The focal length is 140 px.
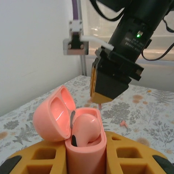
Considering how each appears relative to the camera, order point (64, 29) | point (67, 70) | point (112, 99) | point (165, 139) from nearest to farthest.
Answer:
1. point (112, 99)
2. point (165, 139)
3. point (64, 29)
4. point (67, 70)

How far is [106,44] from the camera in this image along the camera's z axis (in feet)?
0.731

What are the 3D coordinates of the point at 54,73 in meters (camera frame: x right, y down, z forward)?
(-0.201, -0.085, 0.869)

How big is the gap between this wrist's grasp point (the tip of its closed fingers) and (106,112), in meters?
0.503

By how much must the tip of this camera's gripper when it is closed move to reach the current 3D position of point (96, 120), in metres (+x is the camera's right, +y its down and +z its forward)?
(0.005, -0.018, -0.019)

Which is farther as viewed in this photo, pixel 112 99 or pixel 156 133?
pixel 156 133

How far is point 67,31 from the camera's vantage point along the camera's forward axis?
89.0cm

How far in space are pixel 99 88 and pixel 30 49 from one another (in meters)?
0.598

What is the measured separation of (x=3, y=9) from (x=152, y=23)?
24.45 inches

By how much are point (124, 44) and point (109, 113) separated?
401 millimetres

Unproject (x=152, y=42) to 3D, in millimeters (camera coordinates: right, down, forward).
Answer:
(347, -236, 761)

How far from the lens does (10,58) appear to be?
0.642m

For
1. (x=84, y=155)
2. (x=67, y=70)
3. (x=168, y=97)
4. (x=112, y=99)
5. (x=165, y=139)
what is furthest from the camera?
(x=67, y=70)

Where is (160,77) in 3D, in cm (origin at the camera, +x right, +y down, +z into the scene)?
(40.9, -5.2, 80.2)

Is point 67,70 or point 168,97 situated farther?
point 67,70

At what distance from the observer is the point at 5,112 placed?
2.212ft

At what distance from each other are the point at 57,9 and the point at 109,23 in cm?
31.0

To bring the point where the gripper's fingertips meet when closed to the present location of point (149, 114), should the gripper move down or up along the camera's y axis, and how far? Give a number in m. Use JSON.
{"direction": "down", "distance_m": 0.071}

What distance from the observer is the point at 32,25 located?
697mm

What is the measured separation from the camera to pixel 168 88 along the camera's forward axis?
0.796 meters

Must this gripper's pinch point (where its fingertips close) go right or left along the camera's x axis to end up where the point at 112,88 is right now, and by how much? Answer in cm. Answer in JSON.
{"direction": "right", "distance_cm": 4.3}

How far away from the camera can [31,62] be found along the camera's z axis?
73.2 centimetres

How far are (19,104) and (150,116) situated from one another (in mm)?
618

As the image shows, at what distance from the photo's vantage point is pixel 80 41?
0.214 meters

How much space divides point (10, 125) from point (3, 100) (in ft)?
0.520

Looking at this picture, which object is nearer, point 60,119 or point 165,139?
point 60,119

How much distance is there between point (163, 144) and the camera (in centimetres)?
41.9
